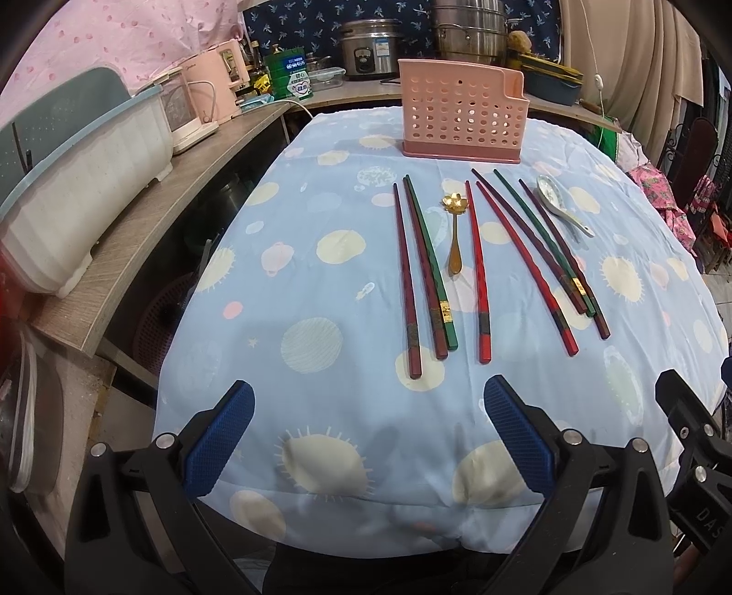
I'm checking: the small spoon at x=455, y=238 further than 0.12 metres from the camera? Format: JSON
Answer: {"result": true}
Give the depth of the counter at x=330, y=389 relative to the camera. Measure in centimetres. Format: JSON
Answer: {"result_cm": 18.2}
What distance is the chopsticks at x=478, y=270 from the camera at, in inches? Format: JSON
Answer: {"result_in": 8.9}
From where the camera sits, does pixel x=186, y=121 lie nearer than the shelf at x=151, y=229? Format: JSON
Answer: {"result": false}
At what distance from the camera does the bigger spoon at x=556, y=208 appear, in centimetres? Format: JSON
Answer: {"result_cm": 26.5}
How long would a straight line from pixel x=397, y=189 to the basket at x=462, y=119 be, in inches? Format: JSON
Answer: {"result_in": 5.8}
